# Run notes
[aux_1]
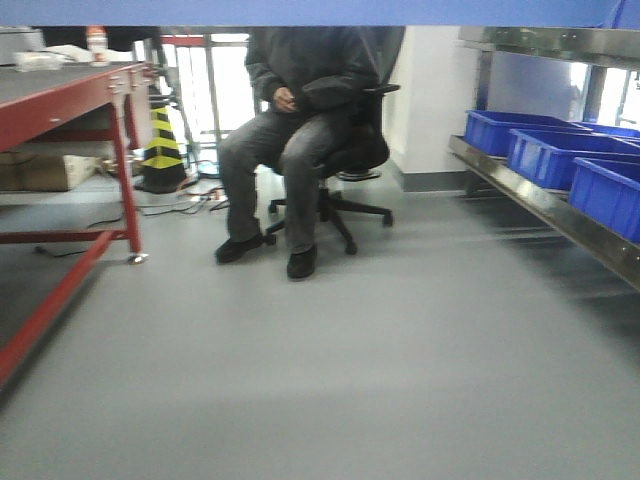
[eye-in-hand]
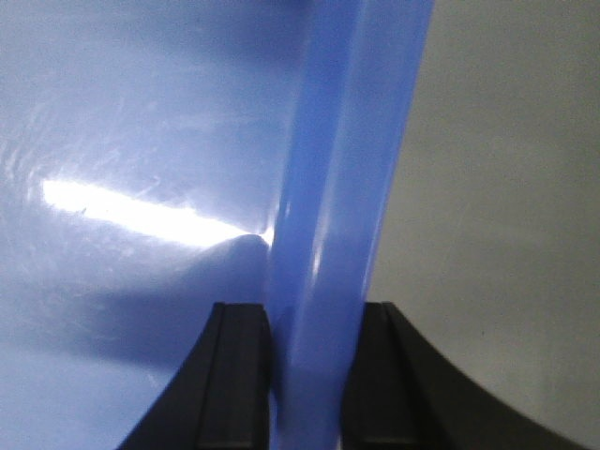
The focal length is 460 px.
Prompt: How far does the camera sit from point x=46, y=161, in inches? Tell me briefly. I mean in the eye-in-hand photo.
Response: Somewhere near 5.1 inches.

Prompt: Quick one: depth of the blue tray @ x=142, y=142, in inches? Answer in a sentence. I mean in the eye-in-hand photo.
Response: It's 5.2 inches away.

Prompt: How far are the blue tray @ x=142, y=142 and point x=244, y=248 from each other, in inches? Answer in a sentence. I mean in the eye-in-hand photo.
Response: It's about 1.7 inches.

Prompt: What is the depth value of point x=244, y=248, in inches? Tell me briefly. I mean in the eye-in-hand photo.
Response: 5.5 inches or so.

